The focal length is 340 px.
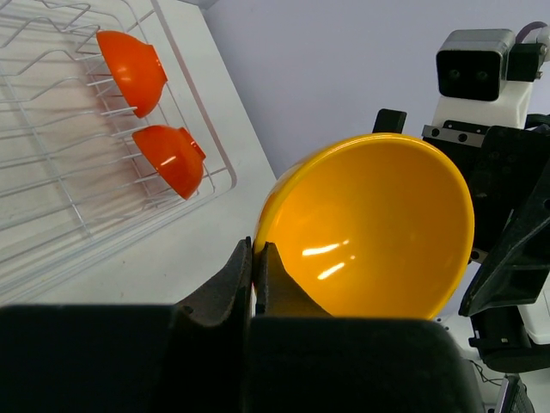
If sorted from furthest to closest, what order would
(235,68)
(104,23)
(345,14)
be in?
(235,68), (345,14), (104,23)

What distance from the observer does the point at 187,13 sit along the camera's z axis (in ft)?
2.351

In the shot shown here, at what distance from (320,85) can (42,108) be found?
1.800ft

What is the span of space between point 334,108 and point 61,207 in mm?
585

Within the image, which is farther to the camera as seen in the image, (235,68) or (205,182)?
(235,68)

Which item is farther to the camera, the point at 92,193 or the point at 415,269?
the point at 92,193

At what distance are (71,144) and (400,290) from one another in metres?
0.419

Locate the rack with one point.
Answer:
(51,180)

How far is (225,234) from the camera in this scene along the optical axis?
2.048ft

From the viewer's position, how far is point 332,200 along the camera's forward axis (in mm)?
184

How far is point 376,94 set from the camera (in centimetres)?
72.0

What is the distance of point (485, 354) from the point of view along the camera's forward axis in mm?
484

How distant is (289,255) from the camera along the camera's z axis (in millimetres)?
179

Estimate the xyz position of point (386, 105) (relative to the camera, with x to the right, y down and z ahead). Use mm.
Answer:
(242, -222, 721)

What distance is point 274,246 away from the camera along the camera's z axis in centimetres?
13.6

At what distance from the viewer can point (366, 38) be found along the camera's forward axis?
27.15 inches

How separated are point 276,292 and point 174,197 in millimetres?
484

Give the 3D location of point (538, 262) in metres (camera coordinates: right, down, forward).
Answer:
(0.161, 0.033, 0.202)
